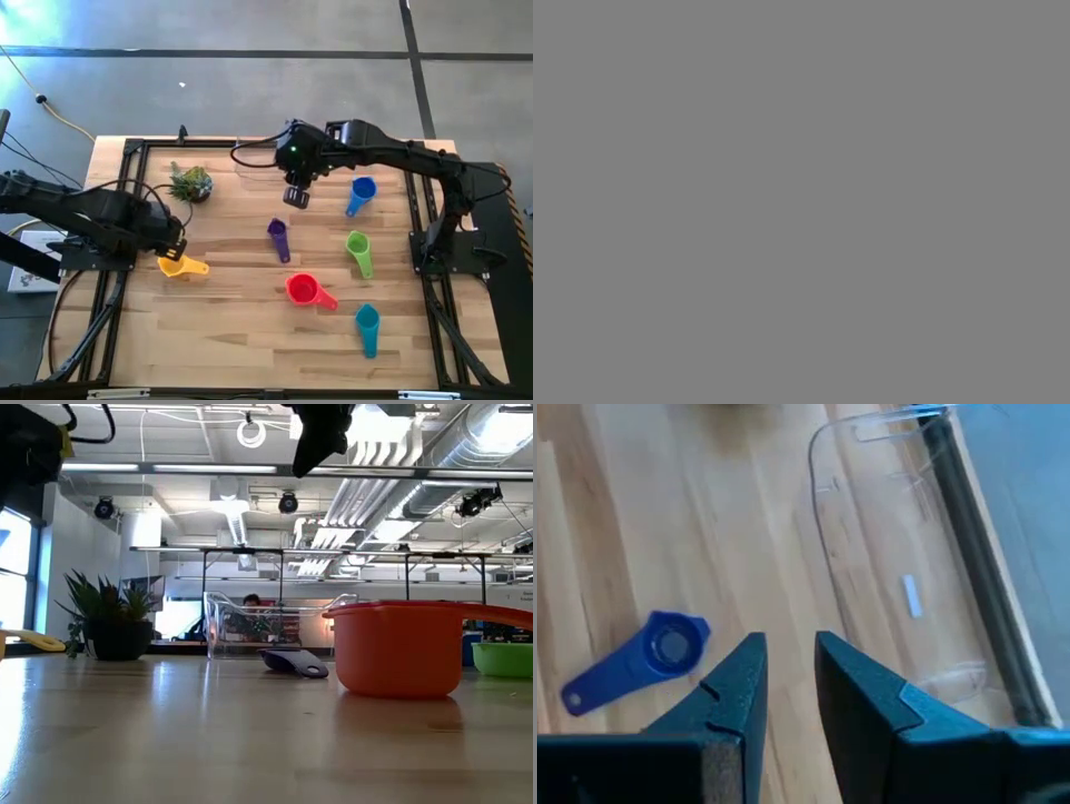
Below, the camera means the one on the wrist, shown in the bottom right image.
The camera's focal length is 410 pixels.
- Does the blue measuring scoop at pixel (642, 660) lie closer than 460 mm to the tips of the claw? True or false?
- true
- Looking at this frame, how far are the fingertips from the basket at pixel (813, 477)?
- 322 mm
